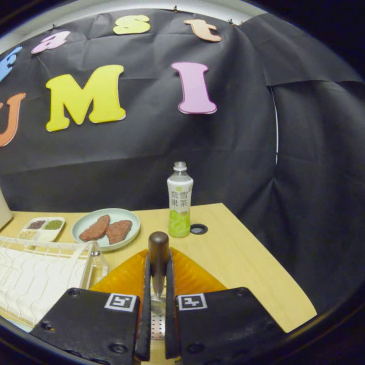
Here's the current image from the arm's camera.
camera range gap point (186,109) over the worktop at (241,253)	23 centimetres
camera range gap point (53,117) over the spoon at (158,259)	34 centimetres
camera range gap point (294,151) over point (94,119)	10 centimetres
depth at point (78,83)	43 centimetres
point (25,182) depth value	47 centimetres
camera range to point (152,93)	52 centimetres
